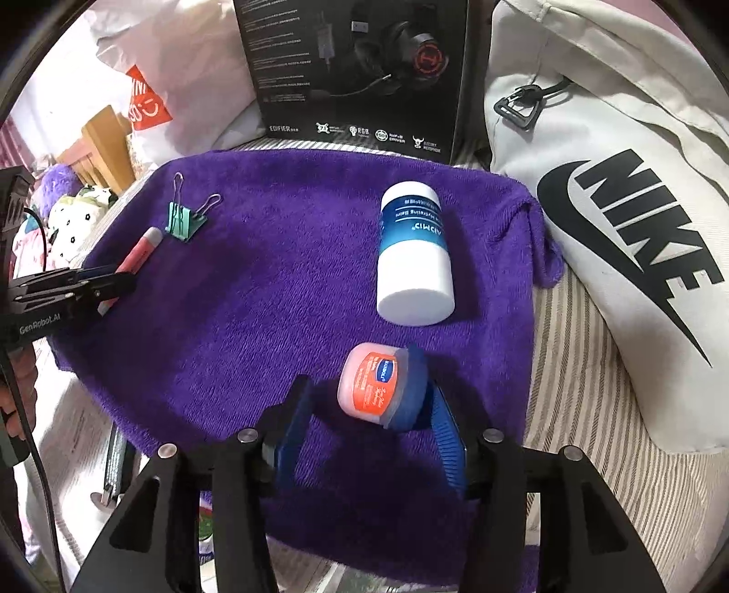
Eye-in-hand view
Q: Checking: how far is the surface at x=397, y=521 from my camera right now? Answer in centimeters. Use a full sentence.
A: From where the picture was taken, the surface at x=397, y=521 is about 9.6 centimeters away.
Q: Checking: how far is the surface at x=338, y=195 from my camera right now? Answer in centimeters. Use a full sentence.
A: From where the picture was taken, the surface at x=338, y=195 is about 18.7 centimeters away.
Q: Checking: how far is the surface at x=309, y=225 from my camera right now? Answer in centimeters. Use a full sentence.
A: From where the picture was taken, the surface at x=309, y=225 is about 18.0 centimeters away.
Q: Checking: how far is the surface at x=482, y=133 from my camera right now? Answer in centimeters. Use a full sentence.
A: From where the picture was taken, the surface at x=482, y=133 is about 21.6 centimeters away.
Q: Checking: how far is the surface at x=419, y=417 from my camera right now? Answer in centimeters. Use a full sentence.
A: From where the picture was taken, the surface at x=419, y=417 is about 11.4 centimeters away.
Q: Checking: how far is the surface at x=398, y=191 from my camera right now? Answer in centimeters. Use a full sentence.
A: From where the picture was taken, the surface at x=398, y=191 is about 14.5 centimeters away.
